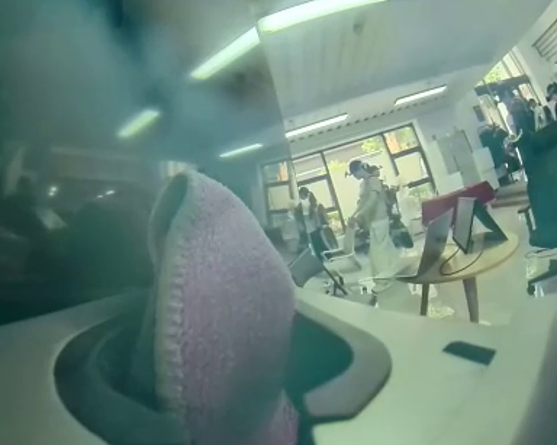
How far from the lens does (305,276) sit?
1653 mm

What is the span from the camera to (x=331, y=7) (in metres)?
1.276

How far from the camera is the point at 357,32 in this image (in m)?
2.216

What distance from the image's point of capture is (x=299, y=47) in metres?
2.247

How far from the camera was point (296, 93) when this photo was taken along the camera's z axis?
3.324 metres

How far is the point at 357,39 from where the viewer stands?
2362 mm

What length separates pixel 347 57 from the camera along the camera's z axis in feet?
8.819

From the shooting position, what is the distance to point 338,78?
3218 mm
